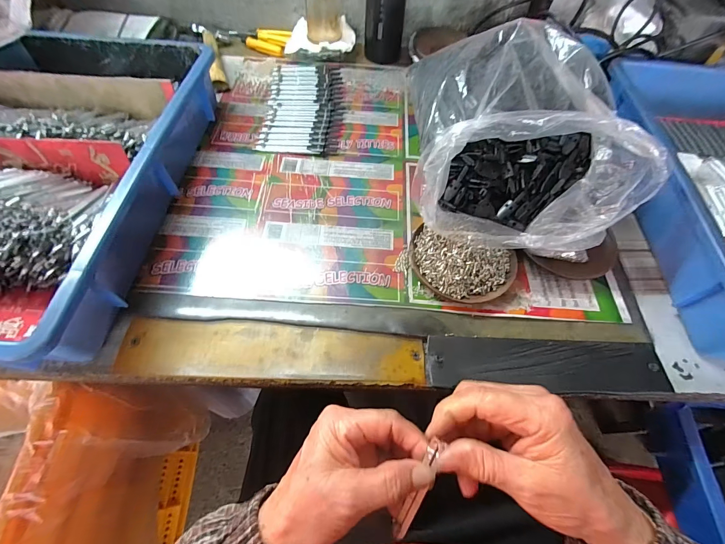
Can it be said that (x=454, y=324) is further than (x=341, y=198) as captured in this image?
No

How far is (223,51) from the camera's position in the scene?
0.563m

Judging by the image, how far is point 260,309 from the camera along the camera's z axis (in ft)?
1.073

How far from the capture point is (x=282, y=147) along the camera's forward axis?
0.446 m

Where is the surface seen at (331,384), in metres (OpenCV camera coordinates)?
(-0.030, 0.106, 0.299)

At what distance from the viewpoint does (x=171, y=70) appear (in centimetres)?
45.4

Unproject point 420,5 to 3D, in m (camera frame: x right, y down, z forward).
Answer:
(0.101, -0.464, 0.555)

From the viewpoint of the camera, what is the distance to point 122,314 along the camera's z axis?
0.317 metres

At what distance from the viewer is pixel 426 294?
0.345 metres

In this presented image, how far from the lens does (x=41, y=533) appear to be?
14.10 inches

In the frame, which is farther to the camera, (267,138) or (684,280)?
(267,138)

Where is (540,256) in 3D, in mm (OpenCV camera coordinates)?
(202, -18, 362)

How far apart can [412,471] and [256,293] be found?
219 mm

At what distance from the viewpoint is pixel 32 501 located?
34.4 centimetres

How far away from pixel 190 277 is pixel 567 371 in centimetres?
39.2

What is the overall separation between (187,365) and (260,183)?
23.6 cm

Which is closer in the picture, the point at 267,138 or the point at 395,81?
the point at 267,138

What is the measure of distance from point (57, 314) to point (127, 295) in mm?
85

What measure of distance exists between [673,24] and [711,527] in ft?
2.304

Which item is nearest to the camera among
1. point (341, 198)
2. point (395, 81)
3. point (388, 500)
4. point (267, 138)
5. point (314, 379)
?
point (388, 500)

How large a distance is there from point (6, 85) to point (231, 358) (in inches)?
16.88

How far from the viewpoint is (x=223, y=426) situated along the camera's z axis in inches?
32.93

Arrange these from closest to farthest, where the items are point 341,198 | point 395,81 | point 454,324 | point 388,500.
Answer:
point 388,500 → point 454,324 → point 341,198 → point 395,81
